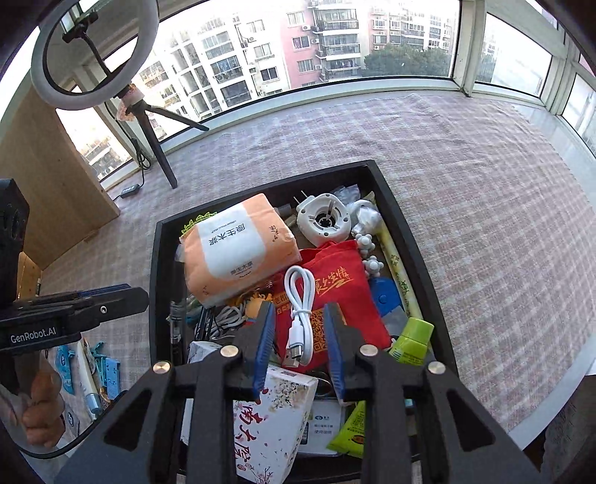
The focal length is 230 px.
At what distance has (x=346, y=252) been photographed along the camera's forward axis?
0.709ft

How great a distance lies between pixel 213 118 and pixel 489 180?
0.596 m

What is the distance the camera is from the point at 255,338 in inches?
3.44

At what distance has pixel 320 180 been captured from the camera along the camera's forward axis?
287 mm

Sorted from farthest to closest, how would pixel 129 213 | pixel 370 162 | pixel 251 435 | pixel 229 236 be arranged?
1. pixel 129 213
2. pixel 370 162
3. pixel 229 236
4. pixel 251 435

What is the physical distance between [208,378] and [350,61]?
0.599 meters

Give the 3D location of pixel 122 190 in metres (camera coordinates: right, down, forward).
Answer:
(-0.450, -0.150, 0.447)

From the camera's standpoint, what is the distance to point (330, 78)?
429 mm

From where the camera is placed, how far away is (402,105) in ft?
1.330

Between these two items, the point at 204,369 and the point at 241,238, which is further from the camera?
the point at 241,238

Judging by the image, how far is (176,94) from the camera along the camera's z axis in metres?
0.379

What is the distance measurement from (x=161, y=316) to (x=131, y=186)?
366mm

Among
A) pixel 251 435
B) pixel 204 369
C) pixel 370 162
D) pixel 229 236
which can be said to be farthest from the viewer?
pixel 370 162

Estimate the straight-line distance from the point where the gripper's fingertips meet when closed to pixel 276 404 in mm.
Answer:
94

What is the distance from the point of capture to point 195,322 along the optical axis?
9.84 inches

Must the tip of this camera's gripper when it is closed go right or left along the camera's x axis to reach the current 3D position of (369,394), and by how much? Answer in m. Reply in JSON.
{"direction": "right", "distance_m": 0.023}

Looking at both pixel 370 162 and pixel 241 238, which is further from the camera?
pixel 370 162

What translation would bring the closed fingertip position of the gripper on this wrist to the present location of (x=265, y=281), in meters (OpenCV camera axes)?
(-0.033, -0.005, 0.093)

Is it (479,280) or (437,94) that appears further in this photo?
(437,94)

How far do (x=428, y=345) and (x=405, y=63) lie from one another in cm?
62.1

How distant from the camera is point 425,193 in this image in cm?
30.0

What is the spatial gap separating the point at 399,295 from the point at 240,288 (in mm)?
166

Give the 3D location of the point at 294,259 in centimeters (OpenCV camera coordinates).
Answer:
(-0.3, 1.1, 22.0)

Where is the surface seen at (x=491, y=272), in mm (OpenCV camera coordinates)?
(263, 33, 232)

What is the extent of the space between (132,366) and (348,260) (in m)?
0.354

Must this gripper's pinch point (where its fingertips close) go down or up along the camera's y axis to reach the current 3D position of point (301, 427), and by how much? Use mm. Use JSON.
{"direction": "down", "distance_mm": 109}

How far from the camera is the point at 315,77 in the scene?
16.72 inches
